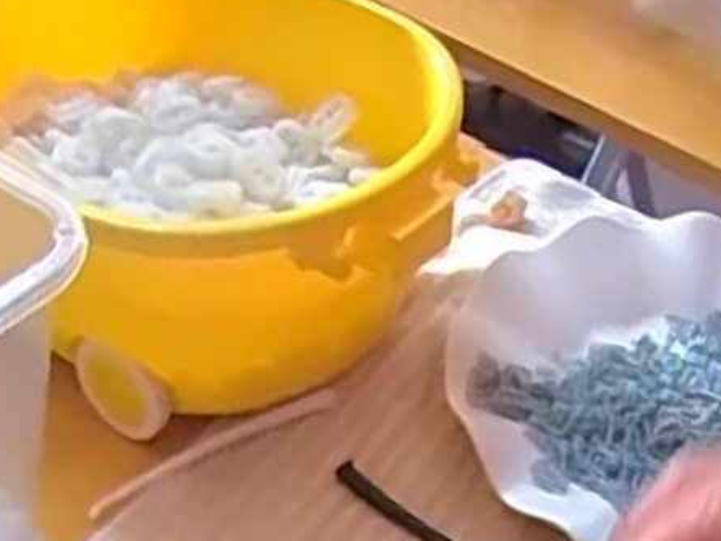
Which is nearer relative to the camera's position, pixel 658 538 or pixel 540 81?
pixel 658 538

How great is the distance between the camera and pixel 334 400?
18.28 inches

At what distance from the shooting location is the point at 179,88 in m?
0.533

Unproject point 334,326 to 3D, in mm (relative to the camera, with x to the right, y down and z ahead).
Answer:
(-9, 19, 428)

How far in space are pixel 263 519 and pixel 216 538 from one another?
0.017 meters

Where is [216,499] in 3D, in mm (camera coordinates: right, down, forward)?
(-48, 77, 433)

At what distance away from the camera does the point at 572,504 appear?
0.422 m

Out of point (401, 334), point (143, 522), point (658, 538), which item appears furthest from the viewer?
point (401, 334)

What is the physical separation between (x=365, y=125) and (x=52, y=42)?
0.465ft

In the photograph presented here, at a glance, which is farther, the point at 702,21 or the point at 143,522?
the point at 702,21

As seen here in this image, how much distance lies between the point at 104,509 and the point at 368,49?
9.15 inches

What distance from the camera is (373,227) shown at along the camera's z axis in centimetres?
39.9

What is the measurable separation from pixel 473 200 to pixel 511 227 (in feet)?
0.097

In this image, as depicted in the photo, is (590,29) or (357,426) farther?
(590,29)

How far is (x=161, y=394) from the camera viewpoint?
1.439 ft

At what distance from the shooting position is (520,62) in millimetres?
680

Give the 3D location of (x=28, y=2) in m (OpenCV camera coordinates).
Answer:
(-0.142, -0.115, 0.553)

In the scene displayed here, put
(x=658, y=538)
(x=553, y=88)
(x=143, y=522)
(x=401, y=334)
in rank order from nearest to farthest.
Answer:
(x=658, y=538) → (x=143, y=522) → (x=401, y=334) → (x=553, y=88)

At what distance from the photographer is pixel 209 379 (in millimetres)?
434

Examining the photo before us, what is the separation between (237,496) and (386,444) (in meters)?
0.055

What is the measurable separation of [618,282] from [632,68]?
0.189 metres

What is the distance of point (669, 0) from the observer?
0.685 meters

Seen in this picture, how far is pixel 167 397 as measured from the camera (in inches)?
17.27
